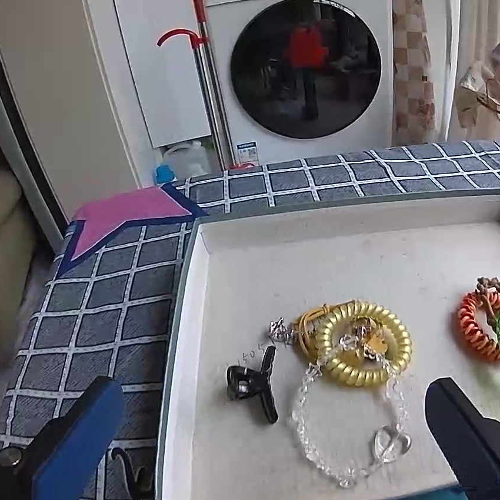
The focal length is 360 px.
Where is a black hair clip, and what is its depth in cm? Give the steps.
Position in the image: (256, 388)
Opposite edges: (227, 385), (271, 384)
Size in pixels = √((271 − 227)² + (385 − 384)²) = 44 px
Actual size ≈ 2.3 cm
Distance from the camera = focal length × actual size ÷ size in pixels = 360 × 2.3 ÷ 44 = 18.8 cm
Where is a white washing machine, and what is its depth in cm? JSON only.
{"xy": [300, 50], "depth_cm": 97.3}
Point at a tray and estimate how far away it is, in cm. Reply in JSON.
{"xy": [176, 344], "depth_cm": 19.9}
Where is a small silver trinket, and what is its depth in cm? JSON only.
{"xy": [279, 332], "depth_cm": 22.6}
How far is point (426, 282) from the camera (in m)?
0.245
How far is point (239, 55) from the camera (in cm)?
96.7
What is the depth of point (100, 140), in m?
0.813
